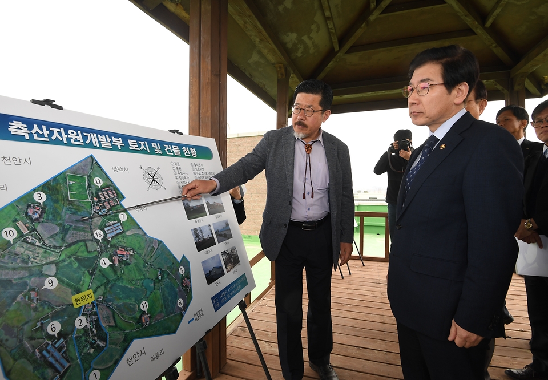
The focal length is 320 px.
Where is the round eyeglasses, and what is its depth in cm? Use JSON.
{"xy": [419, 89], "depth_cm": 108.0}
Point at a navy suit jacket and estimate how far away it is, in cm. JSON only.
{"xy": [458, 232], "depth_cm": 99.8}
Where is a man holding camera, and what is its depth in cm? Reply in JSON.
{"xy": [395, 170], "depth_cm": 297.2}
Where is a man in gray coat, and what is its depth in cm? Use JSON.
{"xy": [301, 221], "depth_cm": 166.3}
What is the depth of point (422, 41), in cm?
317.7
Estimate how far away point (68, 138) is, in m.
0.94
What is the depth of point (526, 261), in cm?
168.6
